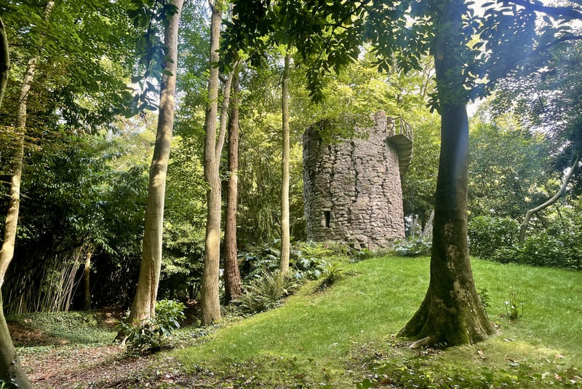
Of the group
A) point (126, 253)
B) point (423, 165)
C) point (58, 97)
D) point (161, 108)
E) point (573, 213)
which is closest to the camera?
point (161, 108)

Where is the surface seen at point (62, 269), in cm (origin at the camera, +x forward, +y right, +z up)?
(919, -644, -210)

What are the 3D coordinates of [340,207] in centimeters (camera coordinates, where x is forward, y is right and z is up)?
(1255, 192, -52)

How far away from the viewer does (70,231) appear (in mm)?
8266

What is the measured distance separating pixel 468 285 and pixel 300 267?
6.02 metres

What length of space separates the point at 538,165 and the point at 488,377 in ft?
44.7

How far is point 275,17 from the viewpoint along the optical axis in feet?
7.67

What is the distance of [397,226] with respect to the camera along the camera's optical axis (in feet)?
43.8

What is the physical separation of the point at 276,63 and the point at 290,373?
840 cm

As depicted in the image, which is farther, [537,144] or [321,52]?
[537,144]

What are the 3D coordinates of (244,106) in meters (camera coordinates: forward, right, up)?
(9.45, -1.34, 2.54)

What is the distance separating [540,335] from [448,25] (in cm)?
375

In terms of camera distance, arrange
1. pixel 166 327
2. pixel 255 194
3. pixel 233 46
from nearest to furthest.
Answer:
pixel 233 46 → pixel 166 327 → pixel 255 194

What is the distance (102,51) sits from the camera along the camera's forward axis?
6934 mm

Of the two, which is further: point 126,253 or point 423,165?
point 423,165

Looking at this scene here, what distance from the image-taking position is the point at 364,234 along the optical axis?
12289 millimetres

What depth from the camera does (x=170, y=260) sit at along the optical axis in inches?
448

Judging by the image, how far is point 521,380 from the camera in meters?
2.73

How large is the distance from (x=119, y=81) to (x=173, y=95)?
2688 millimetres

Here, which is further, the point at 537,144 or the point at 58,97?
the point at 537,144

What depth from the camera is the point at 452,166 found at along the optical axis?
13.7 ft

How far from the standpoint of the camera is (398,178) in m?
14.0

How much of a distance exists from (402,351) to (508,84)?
24.1ft
